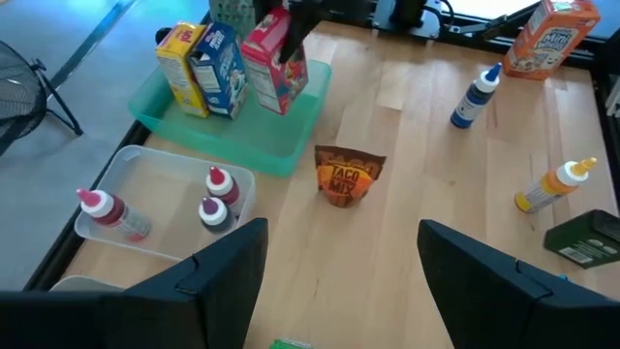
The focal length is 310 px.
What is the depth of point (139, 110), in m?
0.452
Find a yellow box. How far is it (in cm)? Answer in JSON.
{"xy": [178, 56], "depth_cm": 40.4}
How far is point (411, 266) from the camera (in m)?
0.407
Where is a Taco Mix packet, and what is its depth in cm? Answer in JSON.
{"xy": [346, 178], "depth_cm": 38.6}
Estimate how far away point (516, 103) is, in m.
0.540
